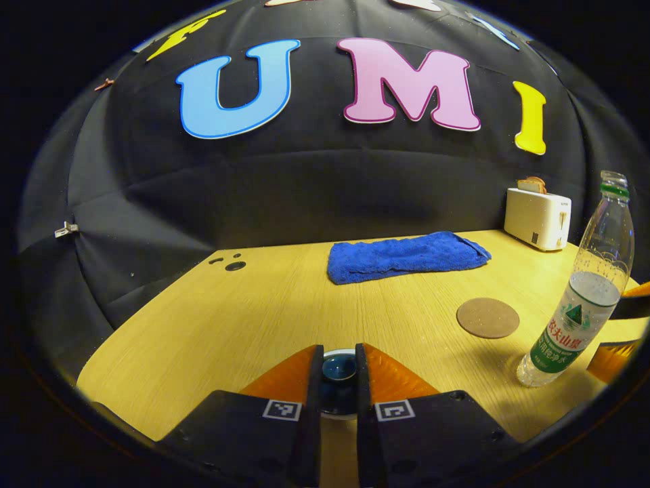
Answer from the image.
Prompt: Along the viewing direction, how far away is the flat round brown cork coaster at (487, 316)?
Response: 20.6 cm

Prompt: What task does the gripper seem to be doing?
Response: Handling a small round blue object

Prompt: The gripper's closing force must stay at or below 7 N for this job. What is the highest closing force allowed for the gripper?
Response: The highest closing force allowed is 7 N.

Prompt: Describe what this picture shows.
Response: A gripper with orange fingers is over a light wooden table with a blue towel, a plastic bottle, a round brown mat and a white toaster, in front of a black cloth with colourful letters.

Prompt: From the viewpoint of this shot, is the pale yellow wooden table at (254, 306) under 60 cm away? True or false?
Response: true

Prompt: Need the farther of the point at (328, 309) and the folded fluffy blue towel at (405, 256) from the camera.
Response: the folded fluffy blue towel at (405, 256)

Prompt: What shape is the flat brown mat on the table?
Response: Round

